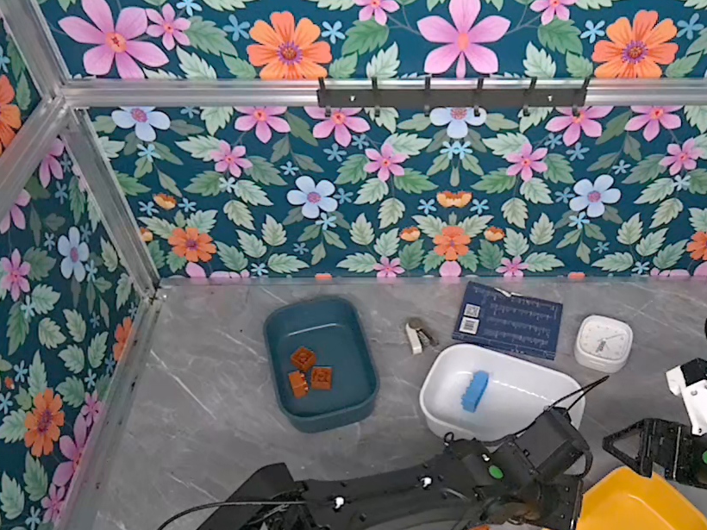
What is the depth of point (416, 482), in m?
0.562
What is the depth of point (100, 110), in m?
0.982
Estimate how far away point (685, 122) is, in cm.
100.5
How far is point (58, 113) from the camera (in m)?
0.937
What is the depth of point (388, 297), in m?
1.200
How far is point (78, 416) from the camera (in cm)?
104.1
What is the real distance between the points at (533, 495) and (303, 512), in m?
0.298
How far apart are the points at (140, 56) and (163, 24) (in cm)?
7.0
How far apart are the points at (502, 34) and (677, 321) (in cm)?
60.0
